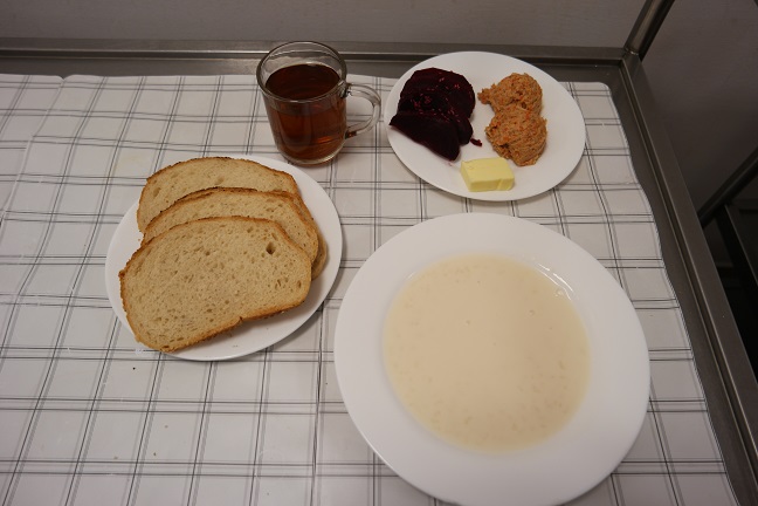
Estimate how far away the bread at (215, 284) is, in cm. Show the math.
Opposite edges: (127, 322), (307, 254)
Real size ≈ 14.8 cm
Apparent size = sqrt((307 - 127)^2 + (322 - 254)^2) = 192 px
Focal length ≈ 500 px
Depth = focal length * real size / apparent size = 500 * 14.8 / 192 = 38.5 cm
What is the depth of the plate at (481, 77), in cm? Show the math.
Opposite edges: (385, 126), (585, 126)
Real size ≈ 19.4 cm
Apparent size = 585 - 385 = 200 px
Depth = focal length * real size / apparent size = 500 * 19.4 / 200 = 48.5 cm
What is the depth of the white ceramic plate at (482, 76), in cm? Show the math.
Opposite edges: (385, 126), (585, 126)
Real size ≈ 19.4 cm
Apparent size = 585 - 385 = 200 px
Depth = focal length * real size / apparent size = 500 * 19.4 / 200 = 48.5 cm
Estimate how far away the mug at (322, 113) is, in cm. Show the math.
Opposite edges: (264, 55), (341, 149)
Real size ≈ 10.9 cm
Apparent size = sqrt((341 - 264)^2 + (149 - 55)^2) = 122 px
Depth = focal length * real size / apparent size = 500 * 10.9 / 122 = 44.7 cm
